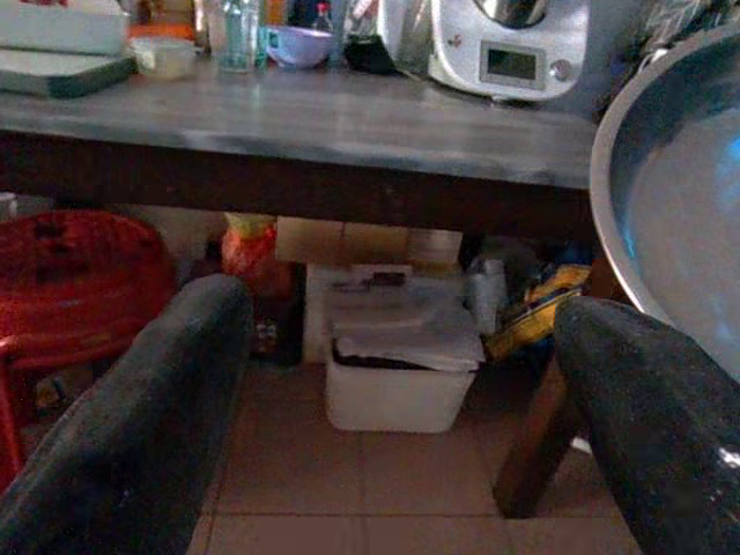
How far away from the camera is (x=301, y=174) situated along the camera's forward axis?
478 mm

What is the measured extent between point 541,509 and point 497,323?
392 mm

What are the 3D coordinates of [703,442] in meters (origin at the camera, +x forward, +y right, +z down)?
(0.060, 0.042, 0.021)

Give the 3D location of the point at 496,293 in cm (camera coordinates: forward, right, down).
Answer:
(106.6, 28.0, 3.3)

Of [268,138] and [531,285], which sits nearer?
[268,138]

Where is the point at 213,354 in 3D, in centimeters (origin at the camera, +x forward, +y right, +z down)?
(7.8, -2.6, 1.3)

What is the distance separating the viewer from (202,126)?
46.8cm

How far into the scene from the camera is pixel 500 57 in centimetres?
81.0

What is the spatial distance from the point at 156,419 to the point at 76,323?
70.2 cm

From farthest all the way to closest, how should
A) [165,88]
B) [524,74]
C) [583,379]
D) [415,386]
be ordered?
[415,386], [524,74], [165,88], [583,379]

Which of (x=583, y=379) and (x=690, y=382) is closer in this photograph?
(x=690, y=382)

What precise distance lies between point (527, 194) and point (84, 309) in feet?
1.971

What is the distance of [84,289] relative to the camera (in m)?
0.664

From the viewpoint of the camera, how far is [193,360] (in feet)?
0.236

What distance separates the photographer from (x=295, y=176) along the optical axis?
480 millimetres

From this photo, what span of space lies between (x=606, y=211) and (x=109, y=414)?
0.422ft

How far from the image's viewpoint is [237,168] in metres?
0.470

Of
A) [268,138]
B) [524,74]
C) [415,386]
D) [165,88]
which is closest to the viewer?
[268,138]

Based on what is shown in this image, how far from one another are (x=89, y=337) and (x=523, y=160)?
0.621m

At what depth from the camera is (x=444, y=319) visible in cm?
102.1

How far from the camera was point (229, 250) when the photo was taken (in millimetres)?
1093

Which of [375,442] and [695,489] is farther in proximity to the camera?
[375,442]

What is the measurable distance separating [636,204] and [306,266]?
0.957m
